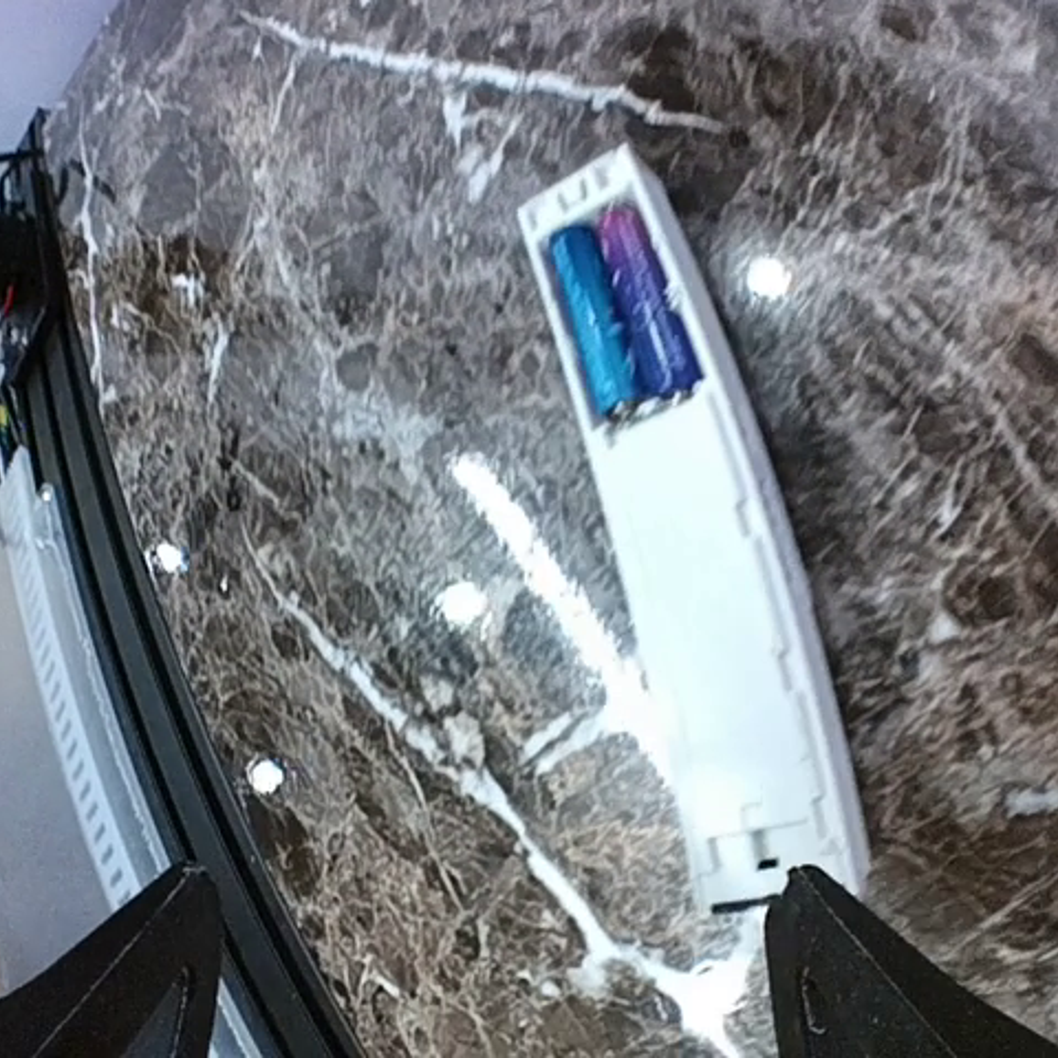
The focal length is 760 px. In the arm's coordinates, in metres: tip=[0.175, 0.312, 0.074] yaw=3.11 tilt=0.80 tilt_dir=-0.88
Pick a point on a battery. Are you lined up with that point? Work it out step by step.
Battery: pixel (600, 336)
Going straight down, the gripper lands at: (678, 810)
Error right in the picture ≈ -0.003 m
Error up in the picture ≈ 0.094 m
Picture right, in the arm's axes = (cos(yaw), sin(yaw)) = (cos(3.11), sin(3.11)) = (-1.000, 0.032)
Picture up, in the arm's axes = (-sin(yaw), cos(yaw)) = (-0.032, -1.000)
Move = error right × picture right + error up × picture up = -0.003 × (-1.000, 0.032) + 0.094 × (-0.032, -1.000) = (0.000, -0.094) m
Goal = tip + move = (0.175, 0.312) + (0.000, -0.094) = (0.175, 0.218) m
Distance to move = √(0.000² + (-0.094)²) = 0.094 m
Lined up (within 0.02 m)? 0.094 ≥ 0.02, so no
